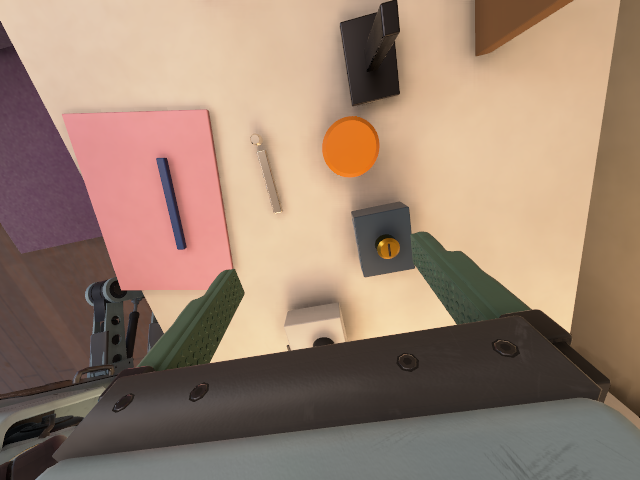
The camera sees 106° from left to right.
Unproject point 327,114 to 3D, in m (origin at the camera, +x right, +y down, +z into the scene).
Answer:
(0.011, -0.185, 0.353)

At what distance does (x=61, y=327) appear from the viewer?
58.15 inches

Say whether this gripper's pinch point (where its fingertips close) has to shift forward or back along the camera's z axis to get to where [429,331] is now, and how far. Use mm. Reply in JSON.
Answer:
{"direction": "back", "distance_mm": 92}

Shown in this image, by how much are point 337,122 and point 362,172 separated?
6.5 centimetres

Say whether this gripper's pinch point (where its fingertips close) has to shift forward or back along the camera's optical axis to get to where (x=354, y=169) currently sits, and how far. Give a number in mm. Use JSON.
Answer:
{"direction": "forward", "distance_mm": 145}

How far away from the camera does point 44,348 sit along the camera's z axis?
60.49 inches

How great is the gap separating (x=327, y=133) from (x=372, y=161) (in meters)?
0.064

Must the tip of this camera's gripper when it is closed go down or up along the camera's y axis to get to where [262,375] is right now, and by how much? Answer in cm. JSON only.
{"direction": "down", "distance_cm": 1.7}

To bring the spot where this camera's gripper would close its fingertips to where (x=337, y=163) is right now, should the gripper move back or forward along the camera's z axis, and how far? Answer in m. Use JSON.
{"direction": "forward", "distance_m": 0.143}

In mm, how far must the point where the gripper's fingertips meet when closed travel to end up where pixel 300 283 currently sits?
306

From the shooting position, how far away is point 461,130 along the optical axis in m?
0.356

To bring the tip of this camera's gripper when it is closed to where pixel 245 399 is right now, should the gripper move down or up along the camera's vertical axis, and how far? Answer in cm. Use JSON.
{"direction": "down", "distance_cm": 2.0}

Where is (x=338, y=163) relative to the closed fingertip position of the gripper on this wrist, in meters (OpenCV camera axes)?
(0.021, -0.110, 0.143)

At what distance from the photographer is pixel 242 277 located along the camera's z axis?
447 millimetres

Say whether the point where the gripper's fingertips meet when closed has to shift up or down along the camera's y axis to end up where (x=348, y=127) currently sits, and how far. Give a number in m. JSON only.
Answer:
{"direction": "up", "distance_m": 0.148}

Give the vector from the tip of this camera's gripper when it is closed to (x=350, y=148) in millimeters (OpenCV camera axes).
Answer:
(35, -126, 137)

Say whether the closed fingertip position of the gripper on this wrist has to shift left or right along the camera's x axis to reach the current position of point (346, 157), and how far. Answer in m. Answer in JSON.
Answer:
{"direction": "right", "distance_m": 0.031}

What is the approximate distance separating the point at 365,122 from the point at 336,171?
64 millimetres

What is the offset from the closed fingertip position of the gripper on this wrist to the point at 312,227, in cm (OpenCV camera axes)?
(-1.5, -3.7, 26.0)

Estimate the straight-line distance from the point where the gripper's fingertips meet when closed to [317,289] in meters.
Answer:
0.309
